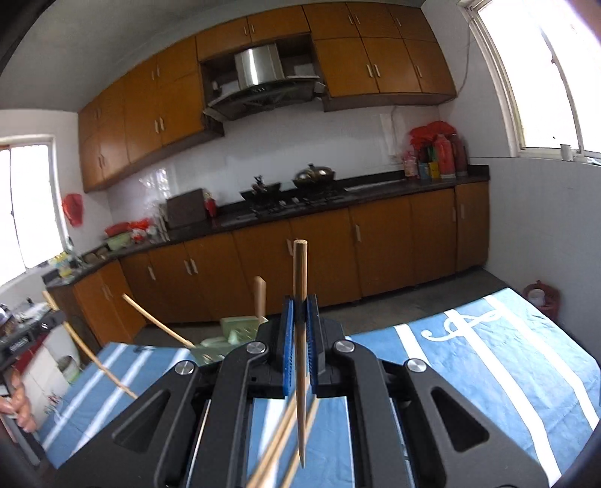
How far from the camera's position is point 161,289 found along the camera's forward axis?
5.375ft

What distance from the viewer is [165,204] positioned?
1.990m

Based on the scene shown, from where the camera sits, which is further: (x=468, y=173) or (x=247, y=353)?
(x=468, y=173)

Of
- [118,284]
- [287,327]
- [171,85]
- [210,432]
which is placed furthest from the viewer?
[118,284]

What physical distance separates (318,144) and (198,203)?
3.894ft

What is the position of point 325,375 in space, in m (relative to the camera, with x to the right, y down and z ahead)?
(0.008, 0.045, 0.070)

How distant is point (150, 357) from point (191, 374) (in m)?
0.614

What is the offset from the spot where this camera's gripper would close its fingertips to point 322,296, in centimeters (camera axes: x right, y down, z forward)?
(15.3, 33.5, 148.0)

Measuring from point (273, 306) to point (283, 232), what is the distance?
1.834 ft

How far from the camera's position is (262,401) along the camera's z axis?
1.119 feet

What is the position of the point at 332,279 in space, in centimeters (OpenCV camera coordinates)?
(22.3, 24.1, 156.6)

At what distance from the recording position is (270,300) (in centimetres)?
162.4

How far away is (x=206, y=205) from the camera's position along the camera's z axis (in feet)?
6.451

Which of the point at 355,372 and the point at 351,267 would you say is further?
the point at 351,267

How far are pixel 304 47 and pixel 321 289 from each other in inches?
79.04

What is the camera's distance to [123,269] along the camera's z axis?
161.0cm

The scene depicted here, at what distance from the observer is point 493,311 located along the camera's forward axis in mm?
386

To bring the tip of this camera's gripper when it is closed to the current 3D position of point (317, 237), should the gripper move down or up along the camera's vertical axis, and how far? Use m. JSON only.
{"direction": "up", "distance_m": 0.077}

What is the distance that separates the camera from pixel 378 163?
1871 mm

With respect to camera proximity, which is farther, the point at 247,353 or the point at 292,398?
the point at 292,398

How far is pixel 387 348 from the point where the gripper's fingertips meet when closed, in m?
0.372

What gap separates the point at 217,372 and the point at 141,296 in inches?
85.00

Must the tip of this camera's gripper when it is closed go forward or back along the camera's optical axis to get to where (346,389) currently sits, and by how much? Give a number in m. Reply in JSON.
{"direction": "back", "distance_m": 0.063}

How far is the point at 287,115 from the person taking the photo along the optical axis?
1.785 metres

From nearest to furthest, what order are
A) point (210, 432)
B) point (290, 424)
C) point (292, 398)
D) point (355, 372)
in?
point (210, 432) → point (355, 372) → point (290, 424) → point (292, 398)

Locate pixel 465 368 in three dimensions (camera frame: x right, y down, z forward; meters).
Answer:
(0.294, 0.223, 0.290)

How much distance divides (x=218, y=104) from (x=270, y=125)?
56.2 centimetres
